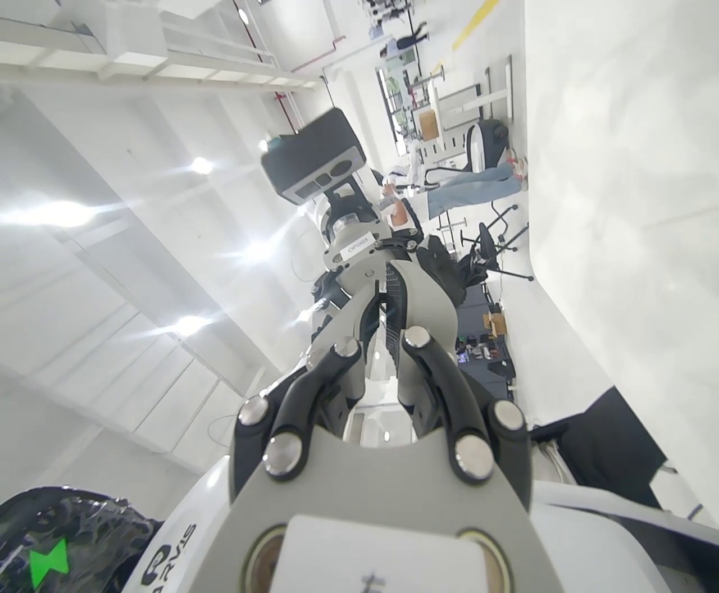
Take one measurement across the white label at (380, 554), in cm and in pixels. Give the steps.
True span: about 3.8 cm
Endpoints: (280, 554), (482, 554)
Span in the image = 482 - 280 = 202 px
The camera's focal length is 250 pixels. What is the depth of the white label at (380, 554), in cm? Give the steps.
Depth = focal length * true span / span in the image = 250 * 3.8 / 202 = 4.7 cm
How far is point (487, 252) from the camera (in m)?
2.584
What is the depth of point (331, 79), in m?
5.518
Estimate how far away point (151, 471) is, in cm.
348.2
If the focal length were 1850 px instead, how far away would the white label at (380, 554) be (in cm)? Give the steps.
Depth = focal length * true span / span in the image = 1850 * 3.8 / 202 = 34.8 cm
